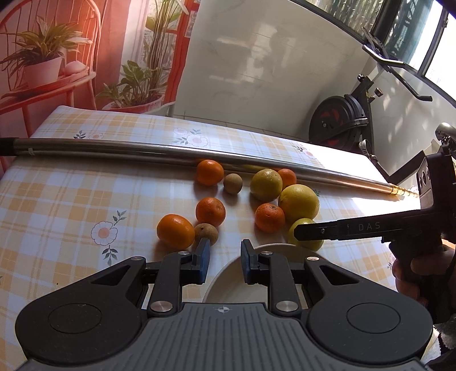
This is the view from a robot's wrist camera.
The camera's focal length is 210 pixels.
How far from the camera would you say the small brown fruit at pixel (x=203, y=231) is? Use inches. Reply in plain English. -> The small brown fruit at pixel (x=203, y=231) is at a depth of 8.8 inches.
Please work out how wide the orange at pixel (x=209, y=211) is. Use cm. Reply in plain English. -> The orange at pixel (x=209, y=211) has a width of 3.5 centimeters.
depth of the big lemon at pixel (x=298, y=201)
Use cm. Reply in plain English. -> Measured from the camera, the big lemon at pixel (x=298, y=201) is 26.7 centimeters away.
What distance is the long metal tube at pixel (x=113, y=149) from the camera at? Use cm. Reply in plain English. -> The long metal tube at pixel (x=113, y=149) sits 26.7 centimeters from the camera.
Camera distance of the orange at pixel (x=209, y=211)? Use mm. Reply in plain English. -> The range from the camera to the orange at pixel (x=209, y=211) is 235 millimeters.
